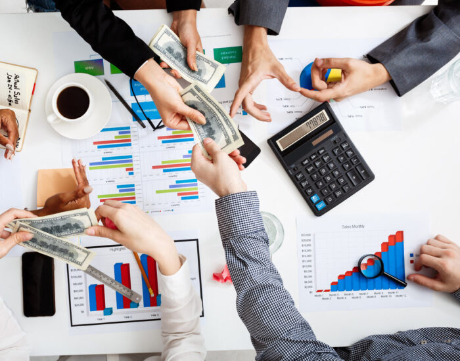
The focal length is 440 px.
Give the depth of the calculator relative to the camera. [cm] A rough figure will do.
91 cm
Give the depth of pixel (376, 202) relative to the camera. [cm] A rough figure will do.
93 cm
Give the depth of the hundred dollar bill at (62, 222) relative to the camera. [cm] A rough figure will do.
84 cm
